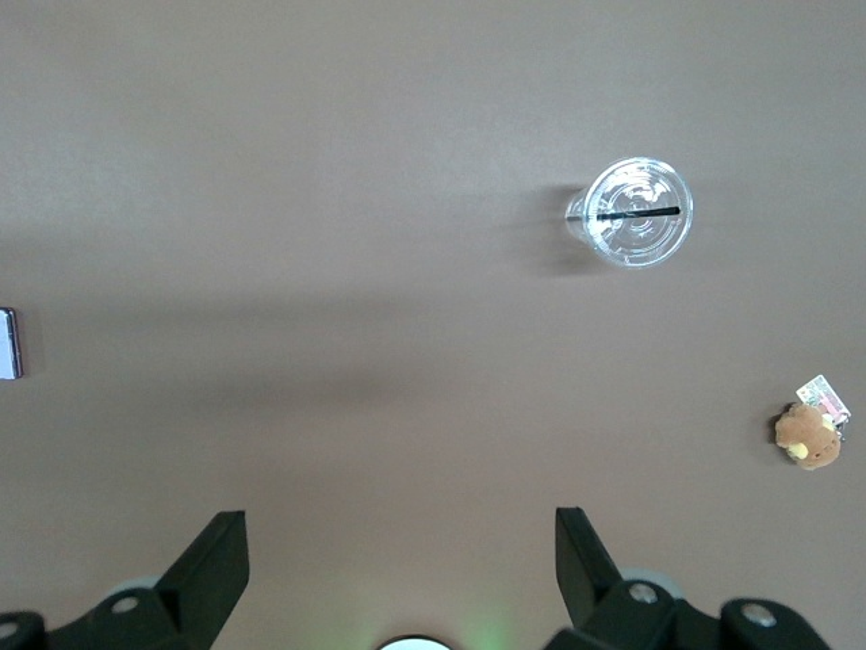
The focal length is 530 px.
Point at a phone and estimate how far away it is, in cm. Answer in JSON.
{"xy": [10, 352], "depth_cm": 61.5}
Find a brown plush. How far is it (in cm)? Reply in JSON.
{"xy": [807, 436], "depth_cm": 62.8}
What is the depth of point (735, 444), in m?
0.657
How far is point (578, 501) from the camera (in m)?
0.674
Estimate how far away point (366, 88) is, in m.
0.577
